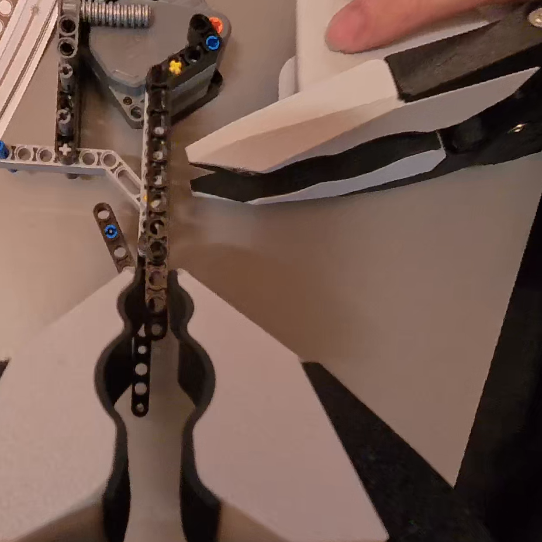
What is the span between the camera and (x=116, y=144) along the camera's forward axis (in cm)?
20.5

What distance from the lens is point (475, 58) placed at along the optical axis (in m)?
0.151

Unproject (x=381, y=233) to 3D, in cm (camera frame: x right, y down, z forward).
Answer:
(4.9, -1.6, 24.8)

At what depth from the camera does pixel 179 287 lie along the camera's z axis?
12.1 cm

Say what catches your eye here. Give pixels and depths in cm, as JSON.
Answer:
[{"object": "long black beam", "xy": [156, 176], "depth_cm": 15.2}, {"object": "part-built Lego model", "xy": [131, 103], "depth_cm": 17.7}, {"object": "grey motor block", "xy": [138, 54], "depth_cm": 17.0}, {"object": "light grey beam", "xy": [47, 157], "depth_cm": 17.1}, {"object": "short black link", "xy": [110, 230], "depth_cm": 18.5}]

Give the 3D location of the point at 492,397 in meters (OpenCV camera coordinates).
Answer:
(0.110, 0.068, 0.273)

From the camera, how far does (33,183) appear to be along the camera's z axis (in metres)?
0.194

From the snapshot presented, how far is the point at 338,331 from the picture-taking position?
242mm

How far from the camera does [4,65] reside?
0.188m

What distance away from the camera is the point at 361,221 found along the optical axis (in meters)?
0.244

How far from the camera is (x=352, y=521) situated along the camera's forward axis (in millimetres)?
68
